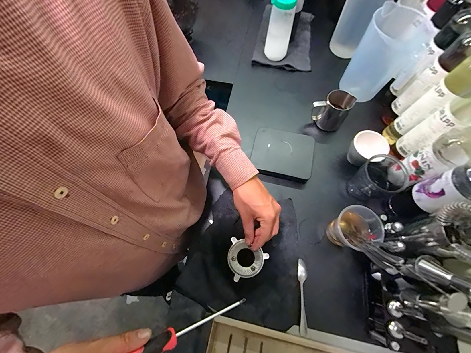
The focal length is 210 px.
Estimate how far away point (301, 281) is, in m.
0.443
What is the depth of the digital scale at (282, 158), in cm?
56.3
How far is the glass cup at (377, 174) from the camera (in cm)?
50.1
